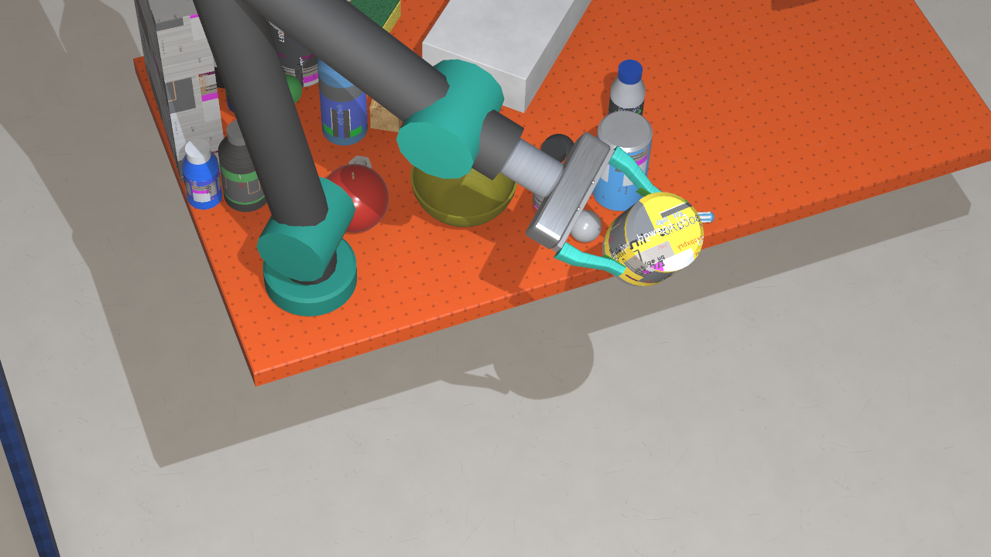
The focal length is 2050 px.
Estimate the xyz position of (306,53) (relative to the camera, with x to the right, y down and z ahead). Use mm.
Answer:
(-240, -285, 2595)

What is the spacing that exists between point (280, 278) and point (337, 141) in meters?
0.244

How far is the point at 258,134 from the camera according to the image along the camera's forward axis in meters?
2.220

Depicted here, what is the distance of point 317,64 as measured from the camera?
8.604 ft

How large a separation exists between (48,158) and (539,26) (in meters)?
1.272

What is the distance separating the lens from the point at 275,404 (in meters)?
3.297

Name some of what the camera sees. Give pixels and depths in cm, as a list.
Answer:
- ball (587, 227): 248.3 cm
- can (635, 144): 244.8 cm

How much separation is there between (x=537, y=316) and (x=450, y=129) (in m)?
1.350

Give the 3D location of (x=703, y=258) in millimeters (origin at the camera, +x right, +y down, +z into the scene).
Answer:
(353, -34, 3487)

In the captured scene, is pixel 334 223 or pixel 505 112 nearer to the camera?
pixel 334 223

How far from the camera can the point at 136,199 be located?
353.4cm

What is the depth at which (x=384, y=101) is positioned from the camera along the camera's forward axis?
2103 mm

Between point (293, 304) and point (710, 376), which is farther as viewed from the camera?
point (710, 376)

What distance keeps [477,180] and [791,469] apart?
3.105 feet

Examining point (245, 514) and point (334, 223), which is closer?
point (334, 223)

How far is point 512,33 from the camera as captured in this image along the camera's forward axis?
2.624m

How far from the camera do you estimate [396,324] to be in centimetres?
243.5

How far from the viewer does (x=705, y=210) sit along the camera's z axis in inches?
100.26
